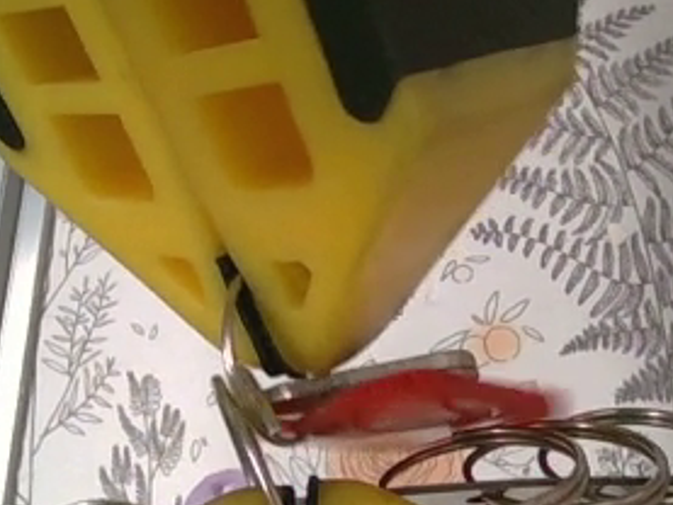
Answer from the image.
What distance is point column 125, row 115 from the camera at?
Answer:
about 83 millimetres
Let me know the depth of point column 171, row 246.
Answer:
about 92 millimetres
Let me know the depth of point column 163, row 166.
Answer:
about 85 millimetres
